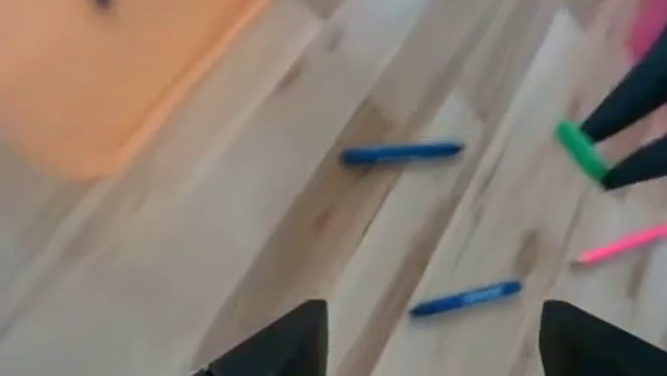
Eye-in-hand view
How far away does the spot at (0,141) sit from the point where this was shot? 249 millimeters
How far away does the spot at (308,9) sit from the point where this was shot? 333 millimeters
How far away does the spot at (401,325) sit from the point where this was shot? 311 millimeters
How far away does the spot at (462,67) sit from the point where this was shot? 377 millimeters
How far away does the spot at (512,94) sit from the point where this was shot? 393 millimeters
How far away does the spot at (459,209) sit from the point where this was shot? 348 millimeters
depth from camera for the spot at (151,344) 254 millimeters
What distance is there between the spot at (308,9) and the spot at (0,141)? 172 millimeters
